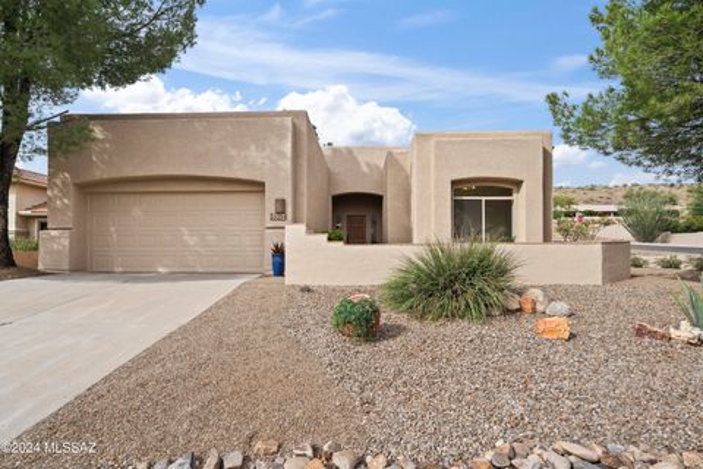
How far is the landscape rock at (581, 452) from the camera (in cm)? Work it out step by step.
Edges: (557, 442), (600, 459)
Physical span ≈ 41.3 cm
Span in the image = √((600 - 557)² + (459 - 442)²) = 46 px
Focal length ≈ 400 px
Depth = focal length × physical span / span in the image = 400 × 41.3 / 46 = 359.1 cm
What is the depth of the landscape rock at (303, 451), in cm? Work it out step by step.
Edges: (292, 449), (315, 449)
Physical span ≈ 19.9 cm
Span in the image = 315 - 292 = 23 px
Depth = focal length × physical span / span in the image = 400 × 19.9 / 23 = 346.1 cm
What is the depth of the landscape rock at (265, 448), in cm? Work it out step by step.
Edges: (252, 448), (280, 447)
Physical span ≈ 24.3 cm
Span in the image = √((280 - 252)² + (448 - 447)²) = 28 px
Depth = focal length × physical span / span in the image = 400 × 24.3 / 28 = 347.1 cm
